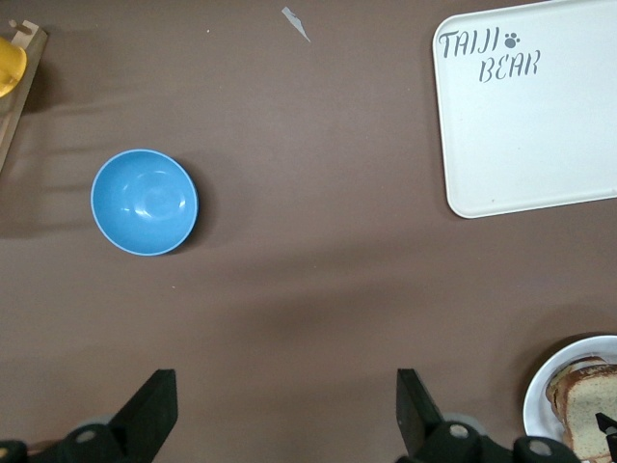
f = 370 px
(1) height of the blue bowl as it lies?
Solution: Around 0.043 m.
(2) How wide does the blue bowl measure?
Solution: Around 0.131 m.
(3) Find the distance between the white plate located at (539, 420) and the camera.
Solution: Around 0.554 m.
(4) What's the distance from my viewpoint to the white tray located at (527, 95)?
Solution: Around 0.498 m.
